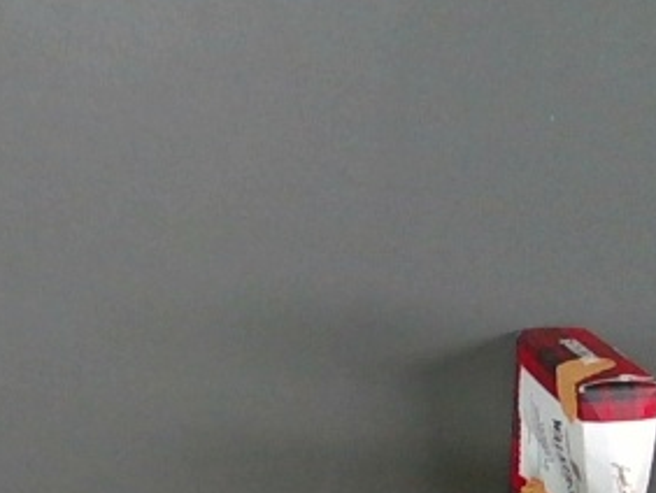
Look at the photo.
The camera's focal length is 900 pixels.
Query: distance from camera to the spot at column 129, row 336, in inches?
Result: around 21.9 in
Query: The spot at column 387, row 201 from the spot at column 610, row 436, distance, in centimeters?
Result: around 18.1 cm
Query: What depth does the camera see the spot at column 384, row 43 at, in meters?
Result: around 0.538 m
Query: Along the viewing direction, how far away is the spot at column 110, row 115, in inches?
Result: around 20.9 in
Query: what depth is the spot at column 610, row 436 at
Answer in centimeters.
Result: around 47.7 cm
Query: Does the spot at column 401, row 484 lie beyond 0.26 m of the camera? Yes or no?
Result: yes
